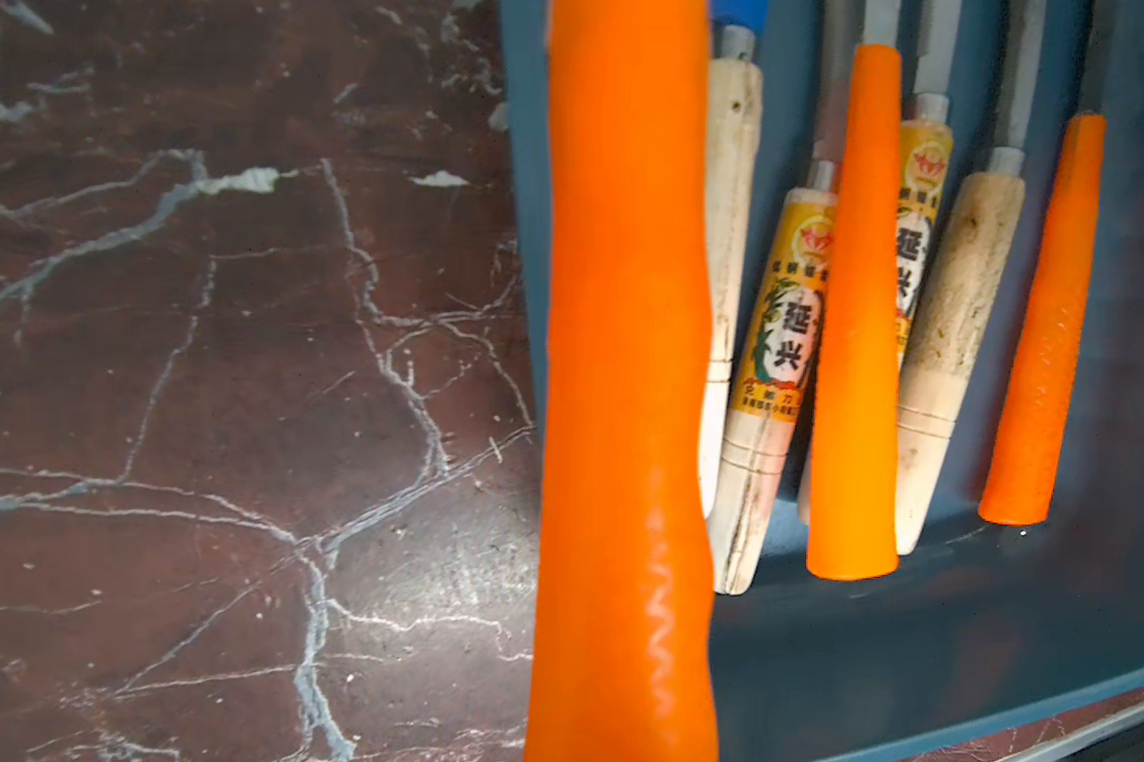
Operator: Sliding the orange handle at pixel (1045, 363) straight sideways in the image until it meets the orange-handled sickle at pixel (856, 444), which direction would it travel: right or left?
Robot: left
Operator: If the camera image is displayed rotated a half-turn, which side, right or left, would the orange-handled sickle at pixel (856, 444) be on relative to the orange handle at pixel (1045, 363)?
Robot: right
